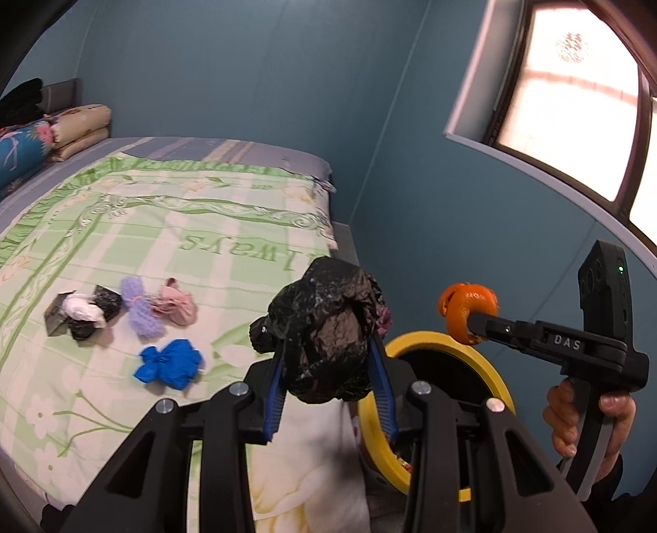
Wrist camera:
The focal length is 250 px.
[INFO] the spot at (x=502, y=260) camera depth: 48.4 centimeters
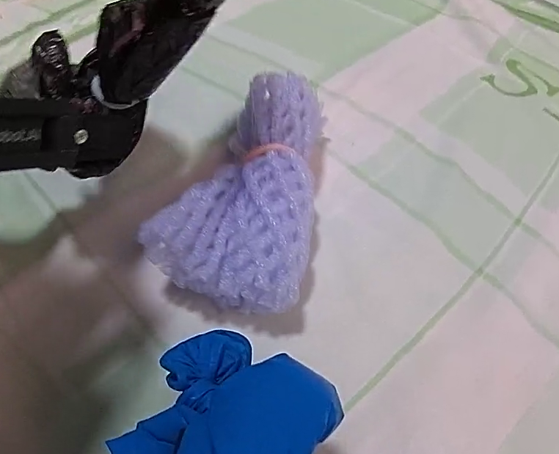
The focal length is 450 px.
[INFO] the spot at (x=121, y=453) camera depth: 10.6 centimeters
